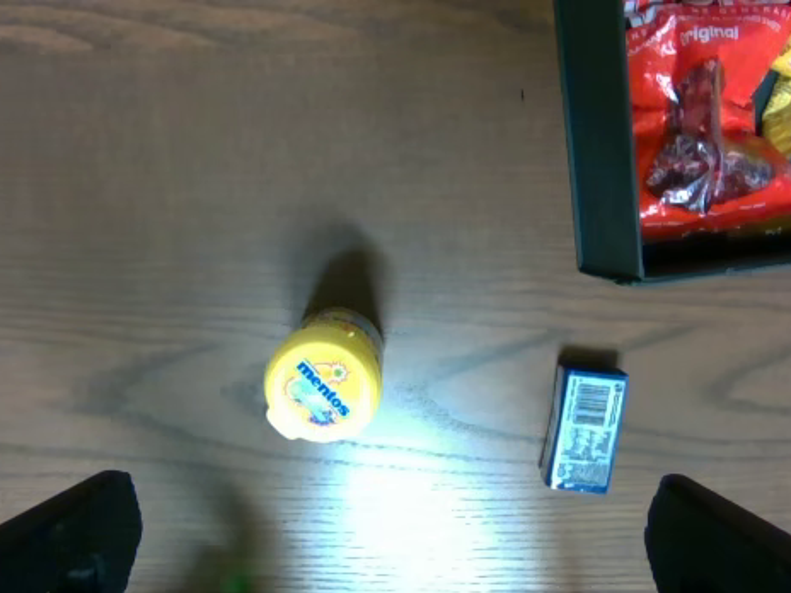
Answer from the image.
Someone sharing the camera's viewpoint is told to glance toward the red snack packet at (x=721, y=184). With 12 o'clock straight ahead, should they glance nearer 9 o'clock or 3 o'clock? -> 3 o'clock
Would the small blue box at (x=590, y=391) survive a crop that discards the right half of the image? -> no
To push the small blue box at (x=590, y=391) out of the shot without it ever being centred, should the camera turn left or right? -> left
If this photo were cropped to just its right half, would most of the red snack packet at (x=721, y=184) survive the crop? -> yes
